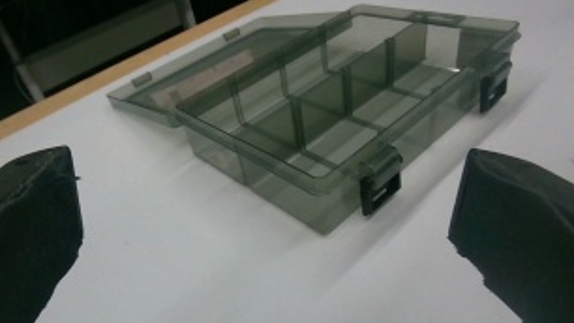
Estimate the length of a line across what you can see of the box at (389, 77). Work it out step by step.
True size ~ 21.9 cm
Edge pixels: (212, 165), (507, 20)
Size in the image = sqrt((507 - 212)**2 + (165 - 20)**2) = 329 px
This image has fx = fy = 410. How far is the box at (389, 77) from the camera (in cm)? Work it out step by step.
Distance = focal length * true size / size in the image = 410 * 21.9 / 329 = 27.3 cm
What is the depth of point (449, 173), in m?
0.231
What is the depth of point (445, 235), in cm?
19.9
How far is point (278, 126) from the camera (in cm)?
25.2
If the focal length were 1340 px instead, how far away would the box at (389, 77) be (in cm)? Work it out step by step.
Distance = focal length * true size / size in the image = 1340 * 21.9 / 329 = 89.2 cm
